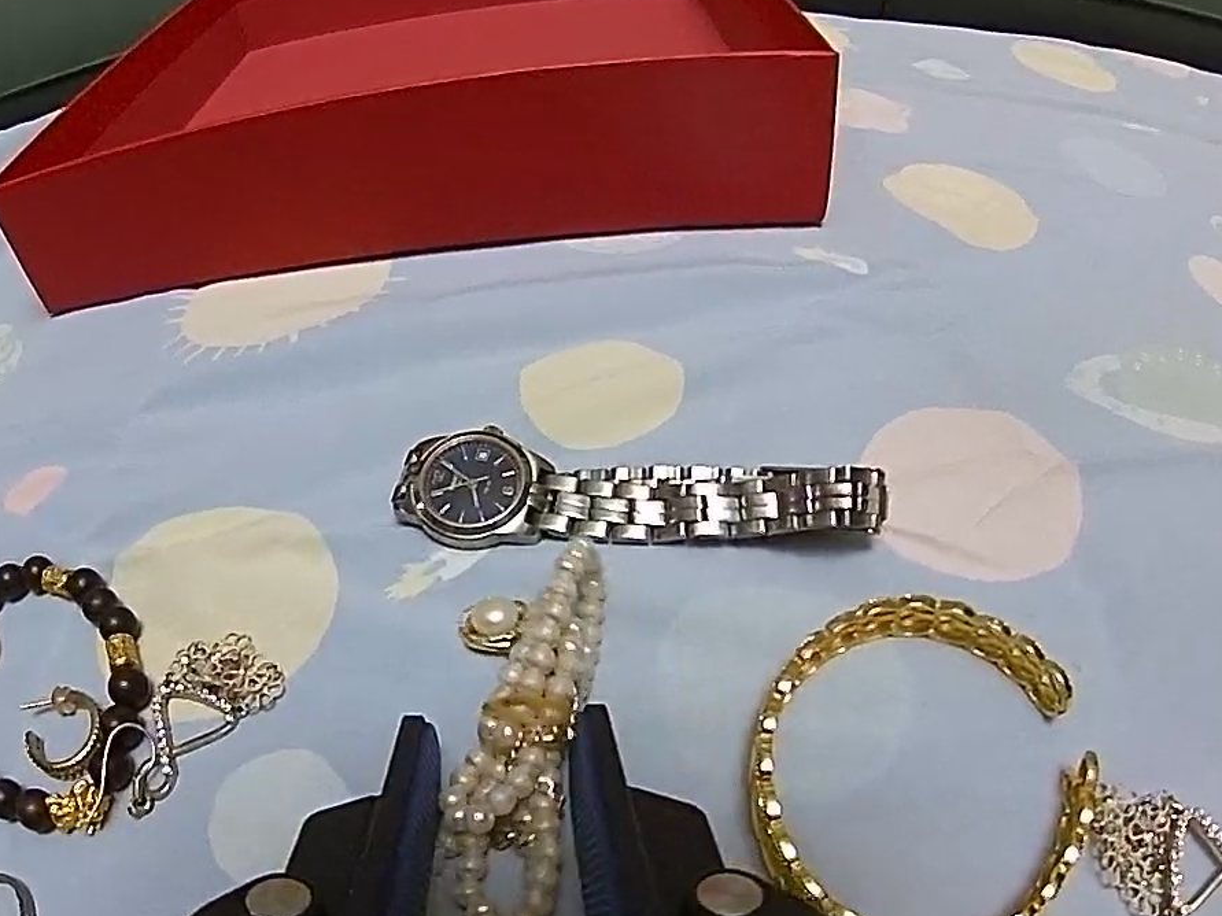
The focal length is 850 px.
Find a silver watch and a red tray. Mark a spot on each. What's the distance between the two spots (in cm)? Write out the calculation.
Silver watch: pixel (480, 486), depth ≈ 15.9 cm
Red tray: pixel (586, 70), depth ≈ 17.7 cm
Offset in the image plane ≈ 10.1 cm
Depth offset = 17.7 - 15.9 = 1.8 cm
Straight-line distance = √(offset in the image plane² + depth offset²) = √(10.1² + 1.8²) = 10.3 cm
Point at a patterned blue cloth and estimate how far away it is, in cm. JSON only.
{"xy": [1203, 386], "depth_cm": 15.0}
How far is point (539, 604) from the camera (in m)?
0.141
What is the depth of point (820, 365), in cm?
17.2
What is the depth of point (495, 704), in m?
0.125
